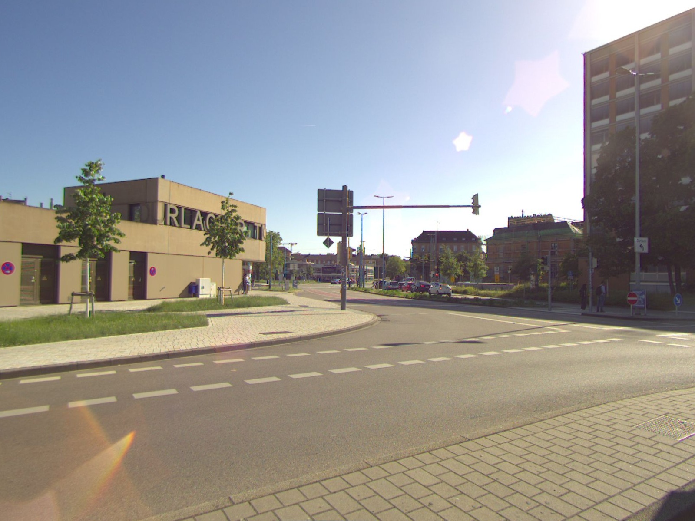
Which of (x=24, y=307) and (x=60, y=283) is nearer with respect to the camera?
(x=24, y=307)

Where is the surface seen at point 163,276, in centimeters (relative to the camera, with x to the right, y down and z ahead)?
(-1199, 99, 2741)

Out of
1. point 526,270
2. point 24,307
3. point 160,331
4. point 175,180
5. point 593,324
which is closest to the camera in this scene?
point 160,331

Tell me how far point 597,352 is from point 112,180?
96.1ft

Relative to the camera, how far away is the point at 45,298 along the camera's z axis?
67.4 ft

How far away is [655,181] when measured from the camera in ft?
127

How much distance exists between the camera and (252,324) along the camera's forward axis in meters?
12.7

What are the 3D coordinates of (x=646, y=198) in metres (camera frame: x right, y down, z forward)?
(26.15, -5.23, 38.76)

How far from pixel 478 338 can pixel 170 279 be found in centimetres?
2296

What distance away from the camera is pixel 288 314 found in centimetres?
1622

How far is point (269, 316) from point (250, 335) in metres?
5.42

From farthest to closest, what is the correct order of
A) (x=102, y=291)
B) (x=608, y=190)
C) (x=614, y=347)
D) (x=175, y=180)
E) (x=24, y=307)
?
1. (x=608, y=190)
2. (x=175, y=180)
3. (x=102, y=291)
4. (x=24, y=307)
5. (x=614, y=347)

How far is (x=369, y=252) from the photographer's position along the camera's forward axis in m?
78.3

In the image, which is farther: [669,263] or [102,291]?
[669,263]

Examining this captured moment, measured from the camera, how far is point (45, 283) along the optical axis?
67.6 ft

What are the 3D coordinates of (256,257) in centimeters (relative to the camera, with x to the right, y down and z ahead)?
(-810, -29, 3738)

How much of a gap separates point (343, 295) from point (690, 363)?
1567 cm

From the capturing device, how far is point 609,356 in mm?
8364

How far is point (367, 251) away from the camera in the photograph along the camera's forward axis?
78.6m

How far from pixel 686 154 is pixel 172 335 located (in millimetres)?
41785

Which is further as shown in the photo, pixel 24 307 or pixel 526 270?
pixel 526 270

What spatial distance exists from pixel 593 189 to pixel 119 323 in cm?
4436

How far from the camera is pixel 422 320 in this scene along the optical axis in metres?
15.2
